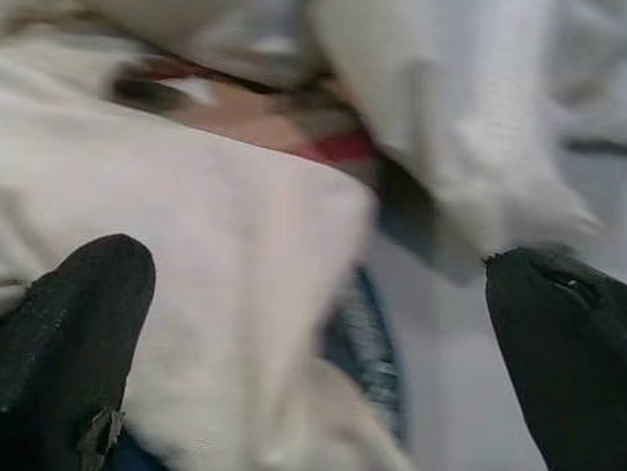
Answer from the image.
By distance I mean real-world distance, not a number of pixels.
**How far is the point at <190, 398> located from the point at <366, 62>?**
13.2 cm

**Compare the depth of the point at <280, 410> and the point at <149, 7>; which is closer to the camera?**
the point at <280, 410>

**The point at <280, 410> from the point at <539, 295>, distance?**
7.4 cm

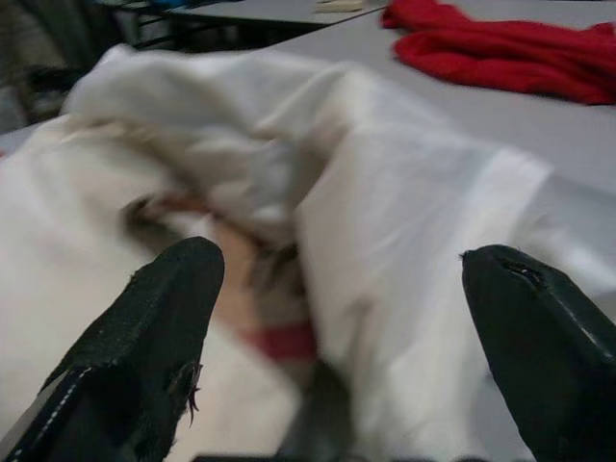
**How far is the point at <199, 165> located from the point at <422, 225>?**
13.4 cm

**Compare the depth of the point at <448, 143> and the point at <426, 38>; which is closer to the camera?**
the point at <448, 143>

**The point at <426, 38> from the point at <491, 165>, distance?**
46.7 cm

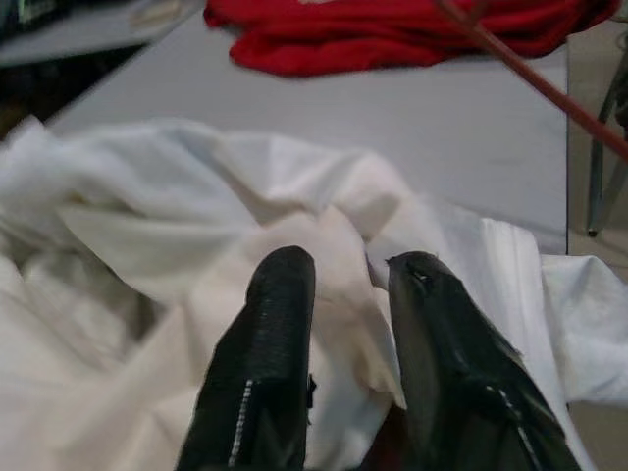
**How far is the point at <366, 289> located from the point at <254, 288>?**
5.5 cm

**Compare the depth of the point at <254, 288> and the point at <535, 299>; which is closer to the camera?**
the point at <254, 288>

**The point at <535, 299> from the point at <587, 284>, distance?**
3.8 cm

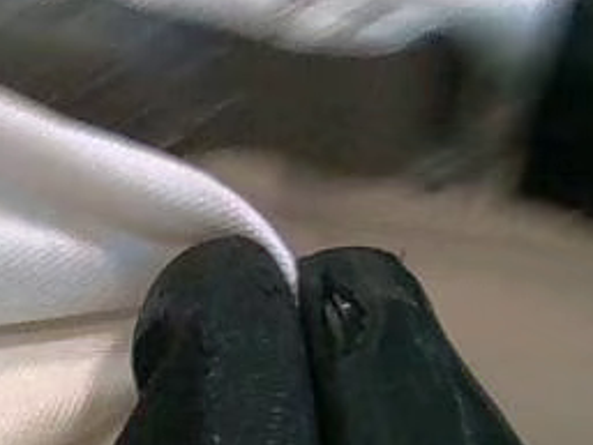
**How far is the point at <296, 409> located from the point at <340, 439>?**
0.4 cm

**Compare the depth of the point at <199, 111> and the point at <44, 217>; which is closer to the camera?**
the point at <44, 217>

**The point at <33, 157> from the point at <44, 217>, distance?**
0.7 cm

